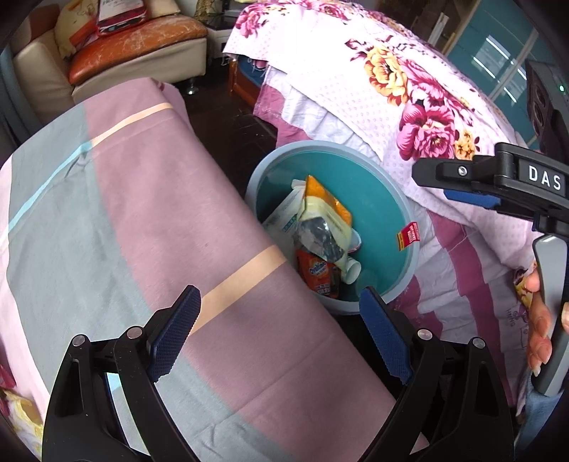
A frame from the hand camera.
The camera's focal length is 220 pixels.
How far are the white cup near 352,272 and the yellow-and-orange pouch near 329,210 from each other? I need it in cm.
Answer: The distance is about 11.9cm.
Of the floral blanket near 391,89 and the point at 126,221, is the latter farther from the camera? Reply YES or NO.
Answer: NO
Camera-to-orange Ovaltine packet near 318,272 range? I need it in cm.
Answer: Looks like 30.4cm.
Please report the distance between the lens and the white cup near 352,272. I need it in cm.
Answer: The white cup near 352,272 sits about 35.2cm away.
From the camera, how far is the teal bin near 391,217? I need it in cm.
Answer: Maybe 30.7cm.
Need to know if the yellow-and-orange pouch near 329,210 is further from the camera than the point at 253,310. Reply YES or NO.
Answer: YES
